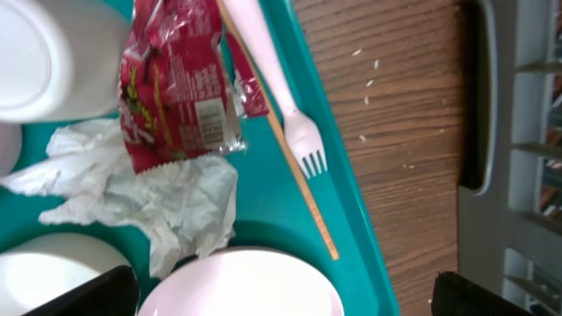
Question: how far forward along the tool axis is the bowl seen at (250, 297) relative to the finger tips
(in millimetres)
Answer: About 137 mm, forward only.

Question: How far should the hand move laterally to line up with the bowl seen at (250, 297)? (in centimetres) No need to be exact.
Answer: From here, 3 cm to the left.

